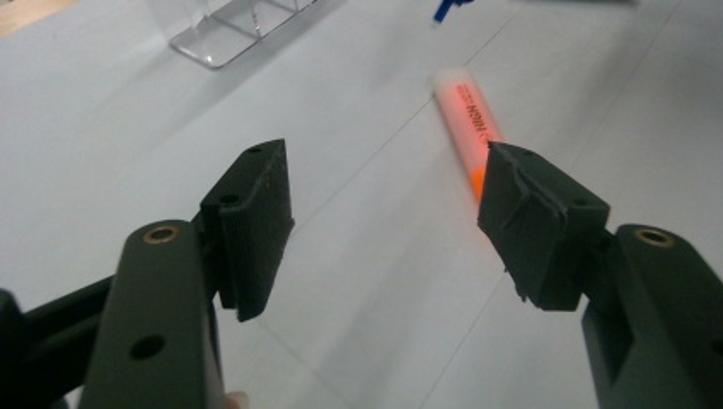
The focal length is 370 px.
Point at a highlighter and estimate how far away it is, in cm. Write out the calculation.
Position in the image: (464, 109)
Edges: (453, 140), (496, 123)
Apparent size = sqrt((496 - 453)**2 + (140 - 123)**2) = 46 px
True size ~ 2.4 cm
Distance from the camera = focal length * true size / apparent size = 370 * 2.4 / 46 = 19.3 cm
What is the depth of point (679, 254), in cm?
6.8
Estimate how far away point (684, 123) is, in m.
0.216
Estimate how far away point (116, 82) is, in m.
0.250
